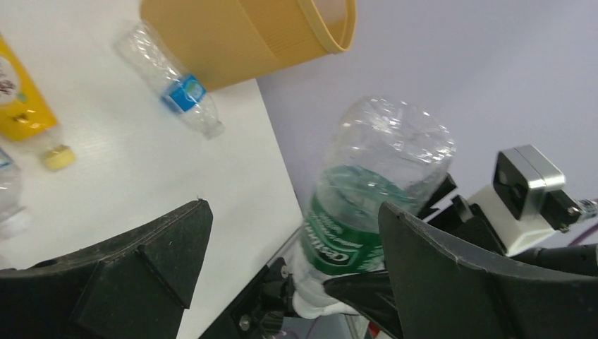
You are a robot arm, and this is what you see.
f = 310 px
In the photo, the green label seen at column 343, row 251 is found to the right of the gripper.
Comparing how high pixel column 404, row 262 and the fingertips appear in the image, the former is lower.
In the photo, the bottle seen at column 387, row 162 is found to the right of the gripper.
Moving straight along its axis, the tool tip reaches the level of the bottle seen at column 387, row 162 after 1.4 inches.
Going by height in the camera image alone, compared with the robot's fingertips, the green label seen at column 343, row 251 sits lower.
